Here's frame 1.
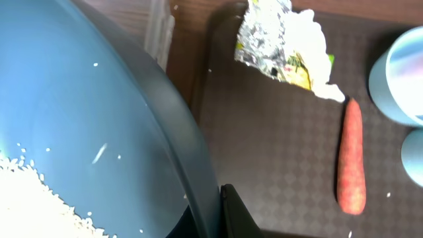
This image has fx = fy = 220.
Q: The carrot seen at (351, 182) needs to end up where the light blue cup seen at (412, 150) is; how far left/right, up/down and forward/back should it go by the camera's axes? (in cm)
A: 8.6 to the right, 3.2 up, 2.0 forward
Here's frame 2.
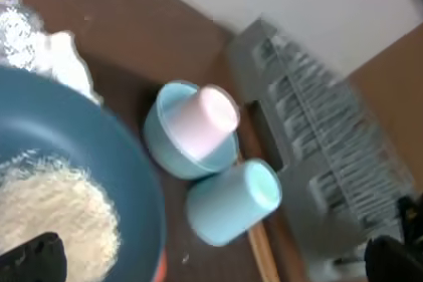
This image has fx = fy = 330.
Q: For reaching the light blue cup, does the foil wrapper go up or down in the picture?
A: down
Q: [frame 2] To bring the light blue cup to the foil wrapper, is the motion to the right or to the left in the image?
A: left
